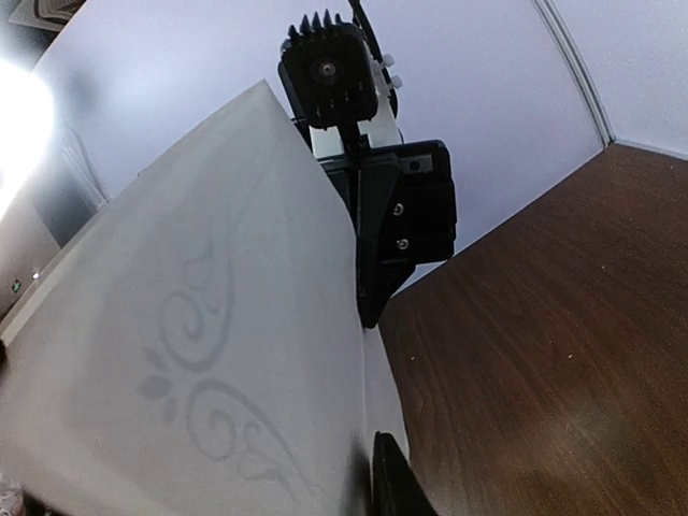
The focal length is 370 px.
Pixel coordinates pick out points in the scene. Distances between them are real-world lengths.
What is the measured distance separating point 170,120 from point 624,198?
0.843 metres

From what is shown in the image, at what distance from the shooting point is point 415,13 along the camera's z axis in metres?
0.579

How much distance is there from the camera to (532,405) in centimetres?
34.6

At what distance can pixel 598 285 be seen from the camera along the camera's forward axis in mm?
408

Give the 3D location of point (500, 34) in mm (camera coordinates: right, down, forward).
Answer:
(303, -443, 598)

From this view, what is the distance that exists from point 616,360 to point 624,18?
556 mm

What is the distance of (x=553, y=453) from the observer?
28.5cm

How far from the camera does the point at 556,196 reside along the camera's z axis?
2.067 feet

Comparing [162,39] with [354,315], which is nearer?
[354,315]

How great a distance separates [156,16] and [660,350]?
0.950 meters

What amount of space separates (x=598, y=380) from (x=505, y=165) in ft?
1.654

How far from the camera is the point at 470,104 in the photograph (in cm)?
65.0

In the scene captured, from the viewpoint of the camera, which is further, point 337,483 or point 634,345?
point 634,345

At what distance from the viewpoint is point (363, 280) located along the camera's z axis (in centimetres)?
14.2

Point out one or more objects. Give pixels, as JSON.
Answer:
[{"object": "faint scroll ornament", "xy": [205, 399]}]

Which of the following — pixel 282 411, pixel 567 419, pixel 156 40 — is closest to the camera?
pixel 282 411

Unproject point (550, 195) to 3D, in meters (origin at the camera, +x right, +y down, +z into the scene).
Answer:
(0.399, -0.120, 0.641)

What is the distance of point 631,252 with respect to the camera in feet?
1.323
